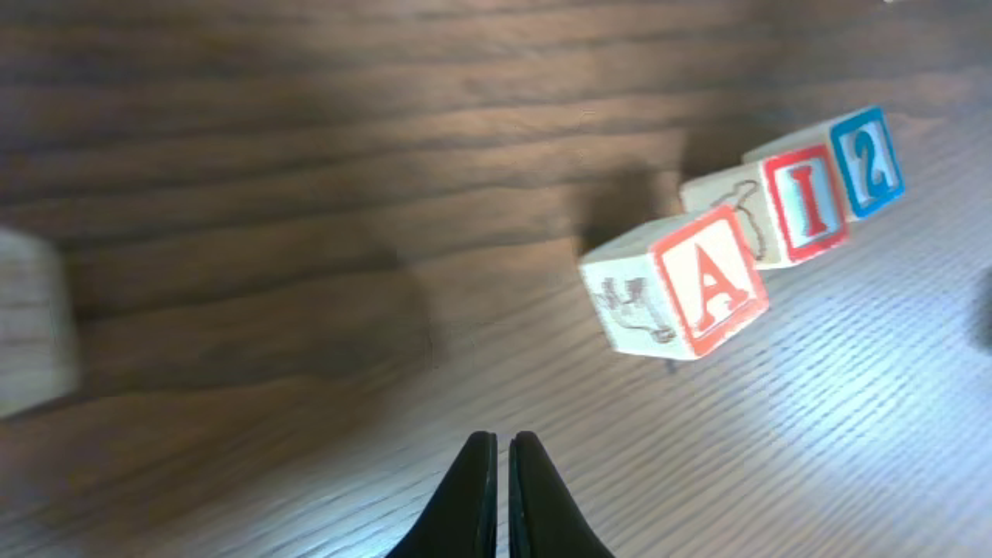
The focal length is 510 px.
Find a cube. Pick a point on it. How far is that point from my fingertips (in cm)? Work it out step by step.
Where the fingertips would meet: at (495, 457), depth ~ 9.5 cm
Cube: at (673, 281), depth ~ 11.7 cm
Ahead = object depth - fingertip depth = 11.7 - 9.5 = 2.2 cm
Right of the fingertips ~ 4.1 cm
Down from the fingertips ~ -3.3 cm
Straight-line distance = sqrt(ahead**2 + right**2 + down**2) = sqrt(2.2**2 + 4.1**2 + (-3.3)**2) = 5.7 cm
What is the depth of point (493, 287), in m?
0.13
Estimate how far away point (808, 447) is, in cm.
17.8
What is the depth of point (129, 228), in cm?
9.9
